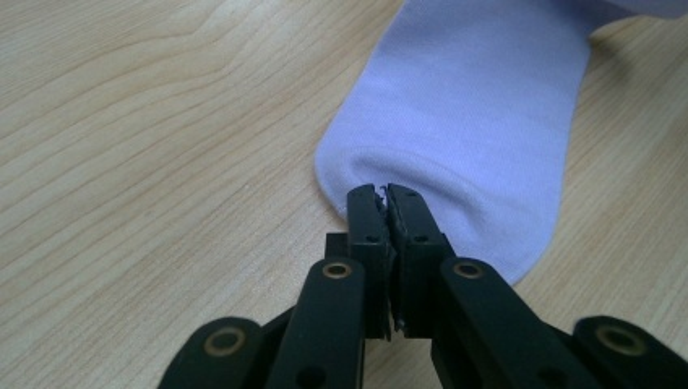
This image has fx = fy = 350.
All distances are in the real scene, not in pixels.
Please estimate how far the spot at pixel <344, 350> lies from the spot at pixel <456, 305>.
0.022 m.

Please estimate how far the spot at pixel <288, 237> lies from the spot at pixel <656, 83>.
0.163 m.

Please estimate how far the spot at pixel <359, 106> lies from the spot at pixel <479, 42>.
0.056 m.

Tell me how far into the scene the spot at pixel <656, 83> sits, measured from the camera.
0.145 m.

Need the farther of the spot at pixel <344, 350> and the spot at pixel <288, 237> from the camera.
The spot at pixel <288, 237>.

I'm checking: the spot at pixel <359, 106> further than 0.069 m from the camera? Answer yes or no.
Yes.

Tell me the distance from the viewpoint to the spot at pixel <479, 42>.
0.140 m.

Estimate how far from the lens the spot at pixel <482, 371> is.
0.054 m.

